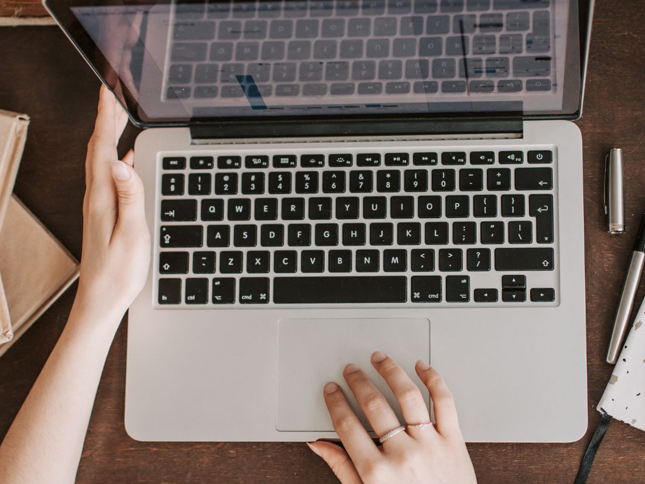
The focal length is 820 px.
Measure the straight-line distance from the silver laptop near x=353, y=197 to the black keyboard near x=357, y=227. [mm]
21 mm.
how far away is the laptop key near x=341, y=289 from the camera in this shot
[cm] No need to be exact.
56 cm.
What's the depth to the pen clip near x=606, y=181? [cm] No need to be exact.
57 cm.
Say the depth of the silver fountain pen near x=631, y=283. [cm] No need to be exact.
56 cm.
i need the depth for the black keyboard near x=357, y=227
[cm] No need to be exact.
56 cm.
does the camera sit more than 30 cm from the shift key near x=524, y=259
Yes.
